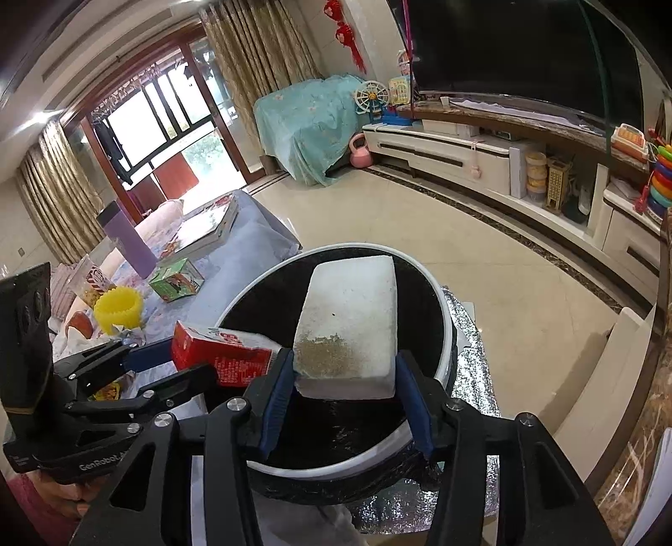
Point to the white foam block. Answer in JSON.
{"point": [353, 319]}

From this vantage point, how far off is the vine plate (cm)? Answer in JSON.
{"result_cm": null}

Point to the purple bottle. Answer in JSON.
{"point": [126, 240]}

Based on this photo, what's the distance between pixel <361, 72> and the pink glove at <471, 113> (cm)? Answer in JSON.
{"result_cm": null}

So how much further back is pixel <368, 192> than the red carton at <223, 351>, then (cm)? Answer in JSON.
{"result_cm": 125.3}

